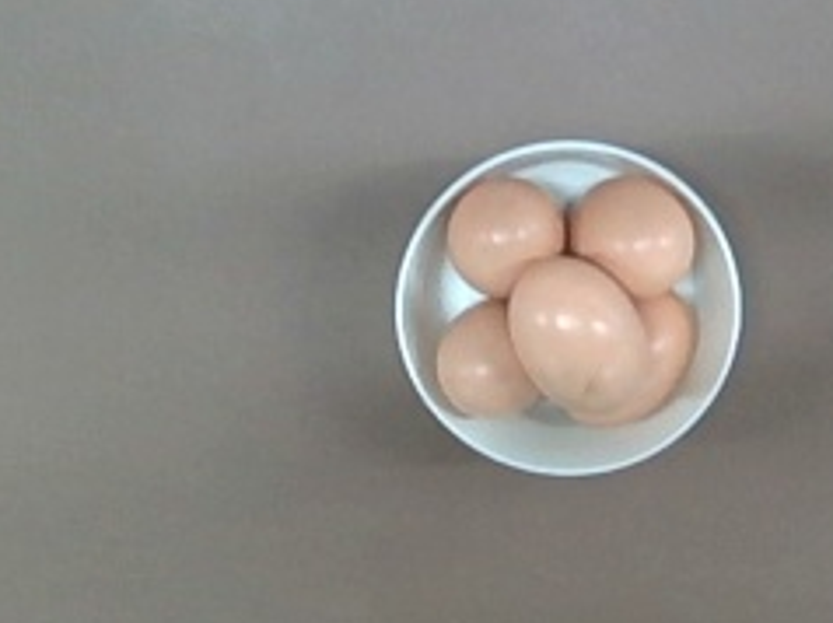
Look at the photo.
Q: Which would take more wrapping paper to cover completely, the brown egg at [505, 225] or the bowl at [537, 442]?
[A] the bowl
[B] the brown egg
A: [A] the bowl
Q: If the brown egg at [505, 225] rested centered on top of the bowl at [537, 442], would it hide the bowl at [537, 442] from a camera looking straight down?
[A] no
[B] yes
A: [A] no
